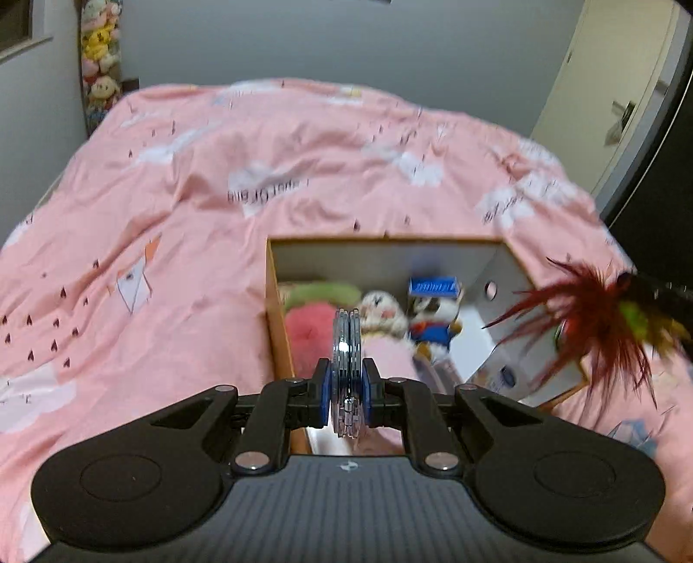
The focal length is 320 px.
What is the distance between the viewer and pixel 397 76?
5.856 feet

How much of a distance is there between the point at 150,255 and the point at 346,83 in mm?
1894

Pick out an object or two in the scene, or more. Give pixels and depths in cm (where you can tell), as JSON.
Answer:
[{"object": "bed", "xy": [216, 182], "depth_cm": 47.9}, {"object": "box", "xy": [277, 328]}]

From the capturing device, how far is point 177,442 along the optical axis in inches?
2.39

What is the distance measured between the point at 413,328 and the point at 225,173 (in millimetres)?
391

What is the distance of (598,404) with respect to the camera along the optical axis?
30.5 centimetres

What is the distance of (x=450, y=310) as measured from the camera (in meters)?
0.39

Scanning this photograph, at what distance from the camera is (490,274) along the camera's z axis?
440mm

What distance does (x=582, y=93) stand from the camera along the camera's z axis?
1.54 metres

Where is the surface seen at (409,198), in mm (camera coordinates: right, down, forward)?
(126, -185, 639)

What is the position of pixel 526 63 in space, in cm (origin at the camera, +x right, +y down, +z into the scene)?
(133.2, -168.7, 169.5)

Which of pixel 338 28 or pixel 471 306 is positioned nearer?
pixel 471 306

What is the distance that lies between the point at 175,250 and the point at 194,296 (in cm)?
9.3

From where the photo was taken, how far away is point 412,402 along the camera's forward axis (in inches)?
3.39

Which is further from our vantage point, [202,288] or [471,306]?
[471,306]

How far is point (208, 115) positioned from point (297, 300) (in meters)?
0.68

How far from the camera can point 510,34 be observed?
59.58 inches

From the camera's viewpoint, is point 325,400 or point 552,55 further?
point 552,55
